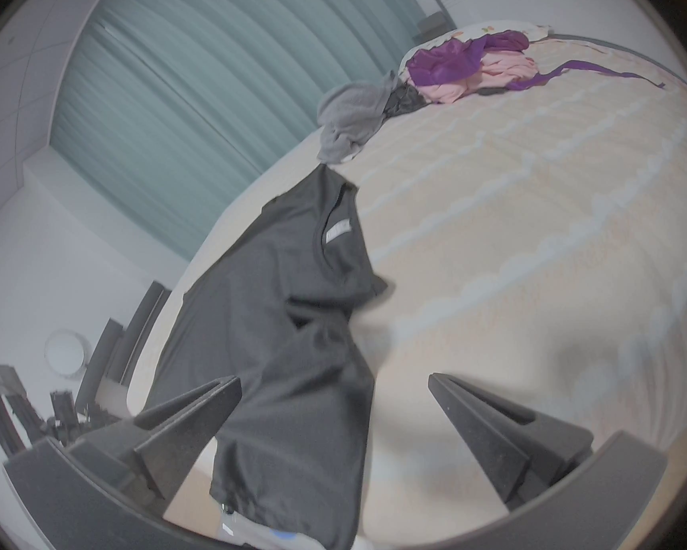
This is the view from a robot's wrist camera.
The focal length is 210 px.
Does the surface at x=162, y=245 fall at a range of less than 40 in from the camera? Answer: No
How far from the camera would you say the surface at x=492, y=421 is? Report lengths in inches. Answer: 1.9 in
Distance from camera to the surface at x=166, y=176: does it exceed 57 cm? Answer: Yes
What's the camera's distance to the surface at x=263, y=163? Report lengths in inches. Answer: 58.3 in
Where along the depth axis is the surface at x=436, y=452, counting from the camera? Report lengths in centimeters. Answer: 7.7 cm
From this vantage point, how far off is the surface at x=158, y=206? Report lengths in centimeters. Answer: 162.8 cm
